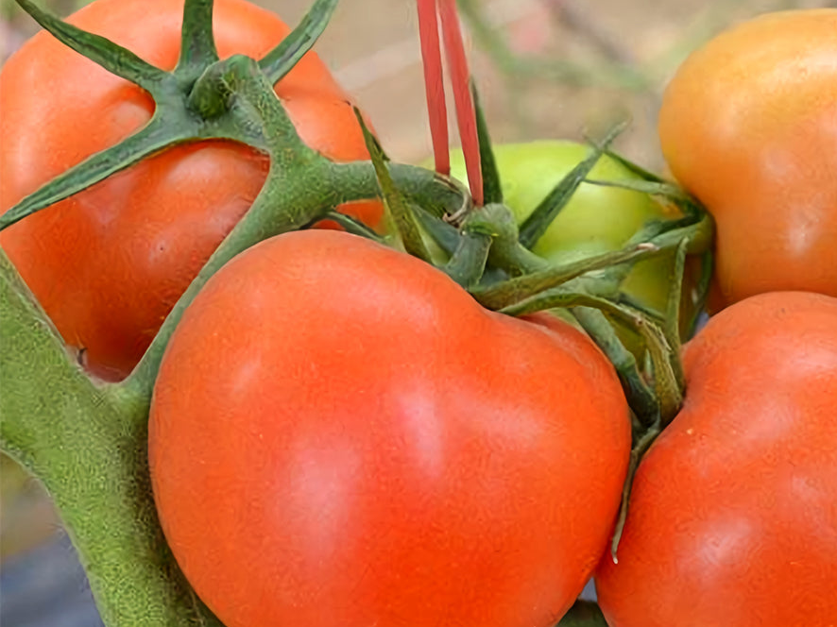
The z-distance from the camera to the ripe red tomato located at 380,462 is 23.8 cm.
